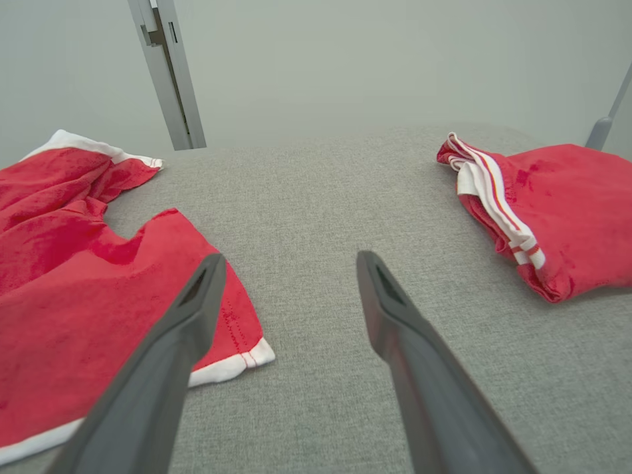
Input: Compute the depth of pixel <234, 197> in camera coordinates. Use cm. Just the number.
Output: 30.8
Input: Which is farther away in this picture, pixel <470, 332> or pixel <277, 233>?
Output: pixel <277, 233>
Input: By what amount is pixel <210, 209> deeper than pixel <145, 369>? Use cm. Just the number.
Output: 22.8
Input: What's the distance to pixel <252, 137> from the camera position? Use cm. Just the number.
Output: 73.4
